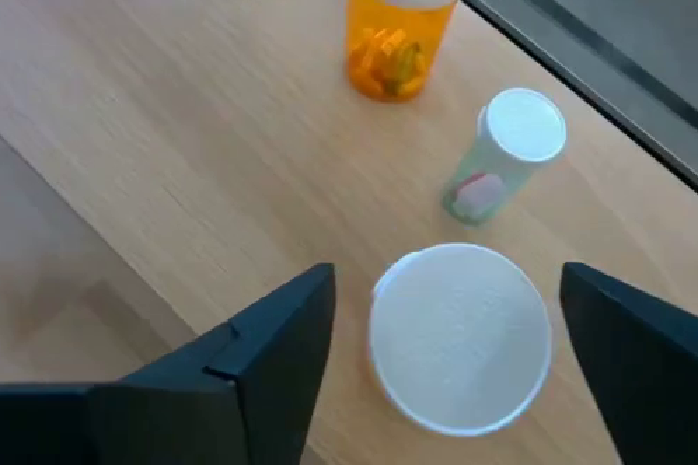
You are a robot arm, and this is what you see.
How much should the hand move in the plane normal to the approach direction to point right at the white-capped bottle at (460, 331) (meters)? Digits only. Count right and down as positive.
(0.000, 0.008)

